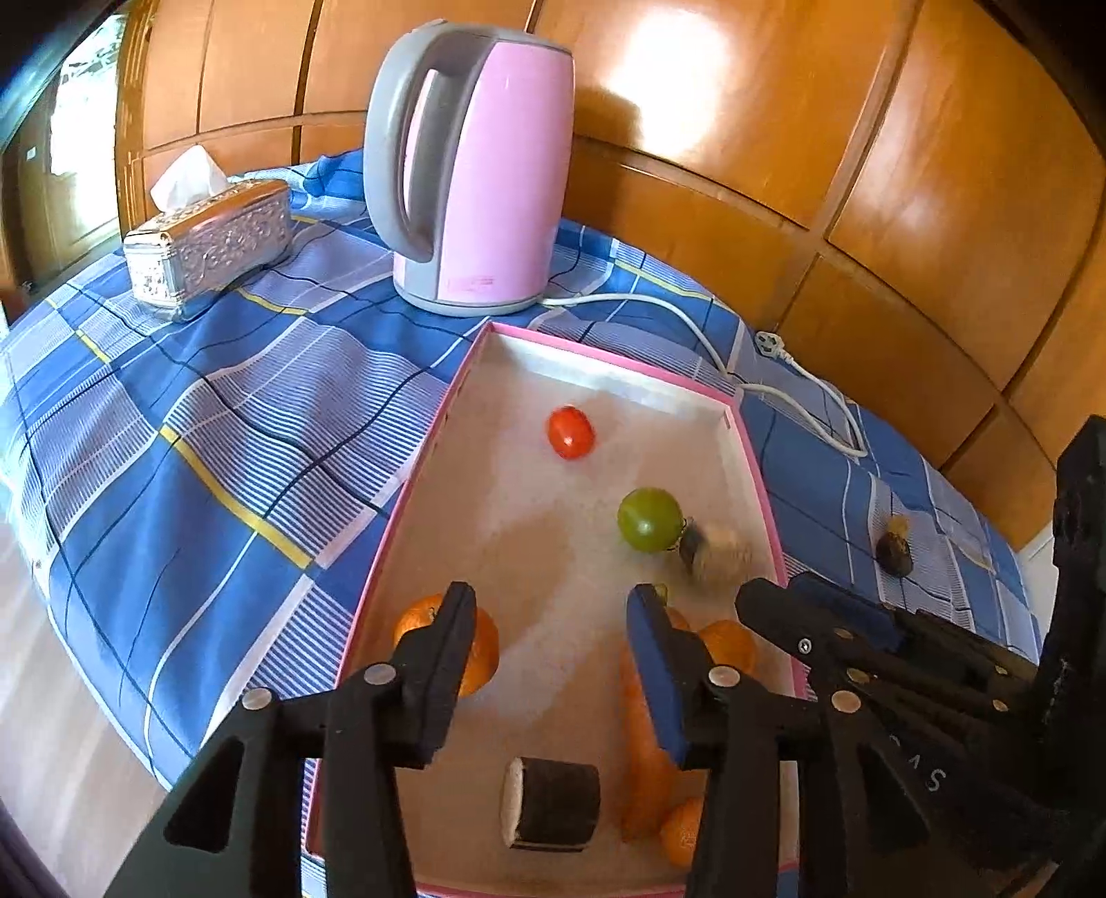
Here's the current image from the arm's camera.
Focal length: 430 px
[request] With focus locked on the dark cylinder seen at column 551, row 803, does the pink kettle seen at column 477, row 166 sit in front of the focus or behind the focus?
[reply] Behind the focus
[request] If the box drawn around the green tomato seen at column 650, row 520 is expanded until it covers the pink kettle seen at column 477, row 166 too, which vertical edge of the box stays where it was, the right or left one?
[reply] Right
